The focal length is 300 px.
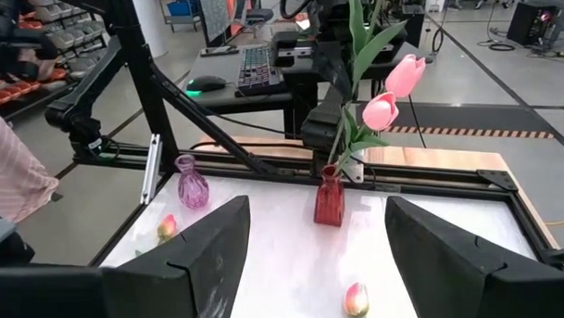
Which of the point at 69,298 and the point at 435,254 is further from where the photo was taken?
the point at 435,254

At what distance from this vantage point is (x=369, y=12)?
0.372 meters

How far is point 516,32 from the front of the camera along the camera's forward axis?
411.9 centimetres

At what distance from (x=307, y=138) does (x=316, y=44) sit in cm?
20.4

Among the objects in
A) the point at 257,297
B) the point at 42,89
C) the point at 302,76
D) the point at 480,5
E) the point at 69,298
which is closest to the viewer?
the point at 69,298

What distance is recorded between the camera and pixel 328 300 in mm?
443

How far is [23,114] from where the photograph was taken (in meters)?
3.100

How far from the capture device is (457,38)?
4533 millimetres

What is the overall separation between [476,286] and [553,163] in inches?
102.95

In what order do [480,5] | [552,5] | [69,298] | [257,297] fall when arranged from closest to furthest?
[69,298], [257,297], [552,5], [480,5]

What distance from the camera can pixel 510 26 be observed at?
4222 mm

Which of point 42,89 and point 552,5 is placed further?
point 552,5

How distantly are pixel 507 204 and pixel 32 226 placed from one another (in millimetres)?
2275

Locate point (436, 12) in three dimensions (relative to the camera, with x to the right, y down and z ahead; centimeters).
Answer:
(294.5, -278.6, 553.4)

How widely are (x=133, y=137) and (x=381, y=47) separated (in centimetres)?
263.2

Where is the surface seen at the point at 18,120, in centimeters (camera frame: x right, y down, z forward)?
(-259.9, -38.5, 300.7)

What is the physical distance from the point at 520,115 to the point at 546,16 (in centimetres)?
236.4

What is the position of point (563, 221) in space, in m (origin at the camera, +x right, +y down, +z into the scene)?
(1.526, 0.336, 1.548)

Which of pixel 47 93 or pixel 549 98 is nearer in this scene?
pixel 549 98

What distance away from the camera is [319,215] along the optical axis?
56.5 cm

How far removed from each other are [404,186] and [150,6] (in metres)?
4.655

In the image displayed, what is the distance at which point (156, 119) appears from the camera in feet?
2.101

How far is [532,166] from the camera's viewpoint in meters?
1.944
